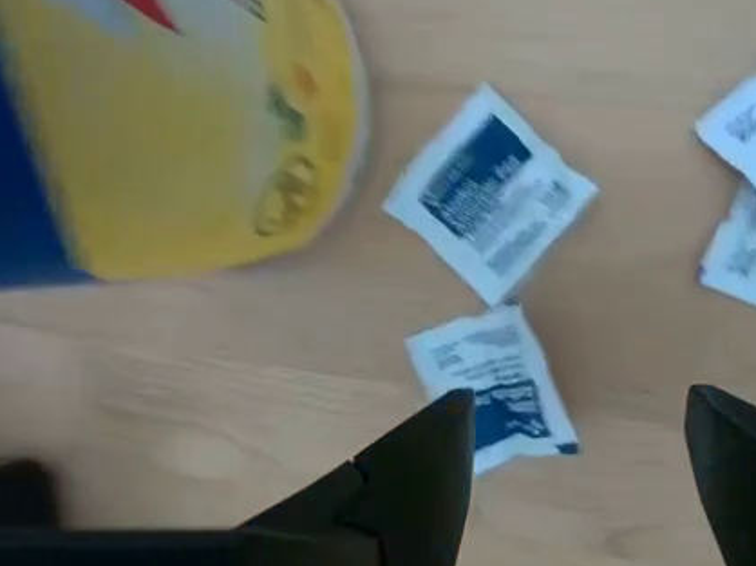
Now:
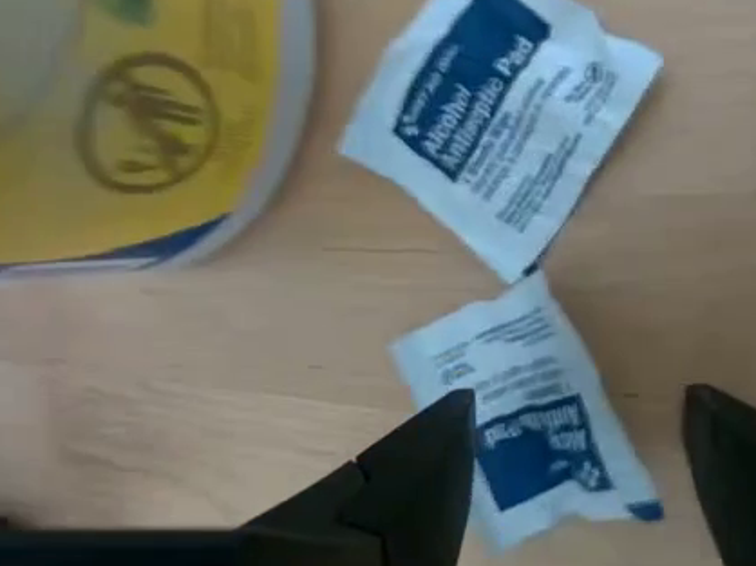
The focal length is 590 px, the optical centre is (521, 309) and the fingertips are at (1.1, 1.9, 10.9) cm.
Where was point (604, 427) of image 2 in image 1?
[548, 398]
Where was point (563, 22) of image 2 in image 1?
[540, 153]
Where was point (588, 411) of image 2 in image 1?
[538, 388]
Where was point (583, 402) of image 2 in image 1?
[535, 383]
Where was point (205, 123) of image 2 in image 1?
[310, 194]
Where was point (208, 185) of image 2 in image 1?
[298, 229]
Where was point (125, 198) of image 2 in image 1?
[258, 238]
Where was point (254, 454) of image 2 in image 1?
[281, 412]
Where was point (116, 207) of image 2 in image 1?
[249, 243]
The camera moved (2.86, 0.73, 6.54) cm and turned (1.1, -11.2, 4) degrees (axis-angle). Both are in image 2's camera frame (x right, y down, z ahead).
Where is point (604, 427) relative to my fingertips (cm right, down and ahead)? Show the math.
Match in image 1: (548, 398)
Lens distortion: small
Corrected for the turn = (548, 398) rotated by (-1.1, 11.2, -4) degrees = (673, 406)
Shift in x = 673 - 604 = 69 px
Pixels from centre = 673 - 521 = 152 px
Depth = (focal length * move right - pixels from centre * move ahead) / shift = (590 * 2.86 - 152 * 6.54) / 69 = (1687.4 - 994.08) / 69 = 693.32 / 69 = 10.0 cm
Right of the camera = (x - centre x) * depth / focal length = (604 - 521) * 10.0 / 590 = 1.4 cm
Down from the camera = (y - centre y) * depth / focal length = (427 - 309) * 10.0 / 590 = 2.0 cm
From the fingertips = (right, down, depth) - fingertips = (1.4, 2.0, 10.0) - (1.1, 1.9, 10.9) = (0.3, 0.1, -0.9) cm
Between the fingers? yes
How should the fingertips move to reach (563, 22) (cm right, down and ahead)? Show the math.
Match in image 1: (540, 153)
Lens distortion: small
Corrected for the turn = (540, 153) rotated by (-1.1, 11.2, -4) degrees = (646, 156)
Shift in y = 156 - 22 = 134 px
Pixels from centre = 156 - 309 = -153 px
Depth = (focal length * move down - pixels from centre * move ahead) / shift = (590 * 0.73 - (-153) * 6.54) / 134 = (430.7 - (-1000.62)) / 134 = 1431.32 / 134 = 10.7 cm
Right of the camera = (x - centre x) * depth / focal length = (563 - 521) * 10.7 / 590 = 0.8 cm
Down from the camera = (y - centre y) * depth / focal length = (22 - 309) * 10.7 / 590 = -5.2 cm
From the fingertips = (right, down, depth) - fingertips = (0.8, -5.2, 10.7) - (1.1, 1.9, 10.9) = (-0.3, -7.1, -0.2) cm
Between the fingers? no
